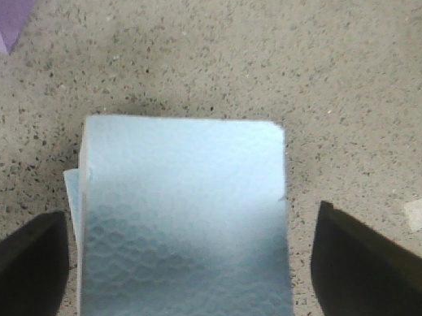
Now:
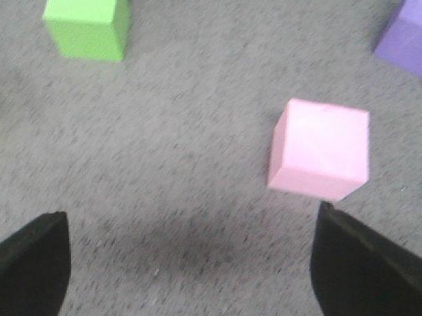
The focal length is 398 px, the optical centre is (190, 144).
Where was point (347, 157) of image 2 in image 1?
out of view
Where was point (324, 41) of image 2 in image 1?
out of view
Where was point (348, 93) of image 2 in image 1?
out of view
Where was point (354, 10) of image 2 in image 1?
out of view
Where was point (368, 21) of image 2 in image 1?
out of view
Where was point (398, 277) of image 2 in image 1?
on the gripper
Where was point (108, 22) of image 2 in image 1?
out of view
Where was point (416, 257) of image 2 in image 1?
on the gripper
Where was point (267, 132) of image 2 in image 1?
out of view
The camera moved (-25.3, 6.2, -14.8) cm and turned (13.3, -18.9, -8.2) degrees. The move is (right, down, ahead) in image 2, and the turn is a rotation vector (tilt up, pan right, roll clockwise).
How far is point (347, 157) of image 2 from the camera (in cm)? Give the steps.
In image 1: out of view, so can't triangulate
Depth ≈ 30.0 cm
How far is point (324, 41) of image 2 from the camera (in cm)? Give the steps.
In image 1: out of view, so can't triangulate
Depth ≈ 41.2 cm
